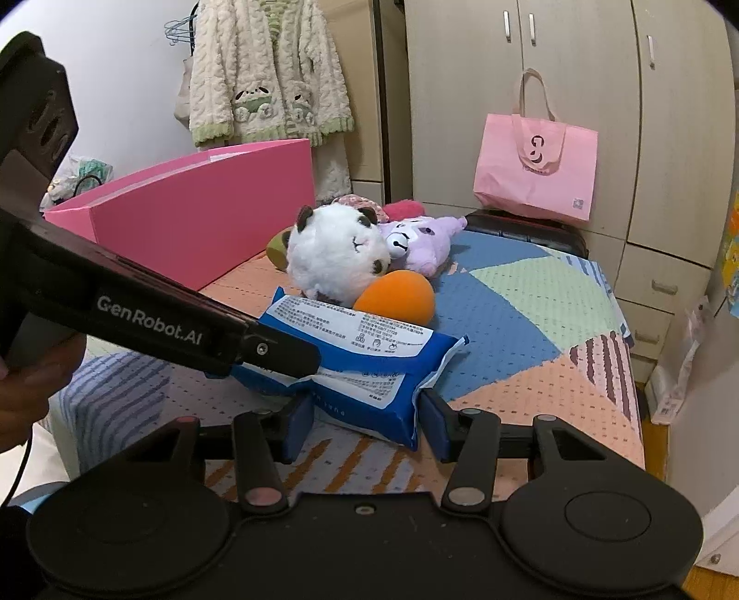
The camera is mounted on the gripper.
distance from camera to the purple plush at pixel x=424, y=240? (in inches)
approximately 10.6in
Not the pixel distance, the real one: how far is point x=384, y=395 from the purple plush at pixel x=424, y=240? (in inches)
approximately 6.4in
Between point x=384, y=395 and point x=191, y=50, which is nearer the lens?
point x=384, y=395
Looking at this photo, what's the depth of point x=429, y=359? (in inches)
approximately 6.4in
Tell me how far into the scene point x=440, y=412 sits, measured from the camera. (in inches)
approximately 4.3in
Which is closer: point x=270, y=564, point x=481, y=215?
point x=270, y=564
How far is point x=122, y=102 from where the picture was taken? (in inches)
approximately 37.2in
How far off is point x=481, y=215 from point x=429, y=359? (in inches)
approximately 31.9in
